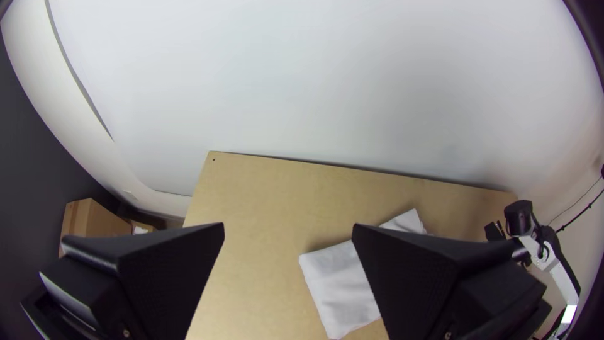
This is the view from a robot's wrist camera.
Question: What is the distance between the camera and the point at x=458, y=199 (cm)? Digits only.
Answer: 51.6

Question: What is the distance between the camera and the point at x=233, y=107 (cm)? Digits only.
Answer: 44.6

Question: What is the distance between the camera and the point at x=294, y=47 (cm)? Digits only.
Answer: 31.9

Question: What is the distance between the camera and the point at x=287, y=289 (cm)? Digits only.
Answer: 39.3

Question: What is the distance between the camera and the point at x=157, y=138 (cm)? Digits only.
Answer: 55.5

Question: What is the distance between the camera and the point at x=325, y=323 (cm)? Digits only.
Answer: 35.3

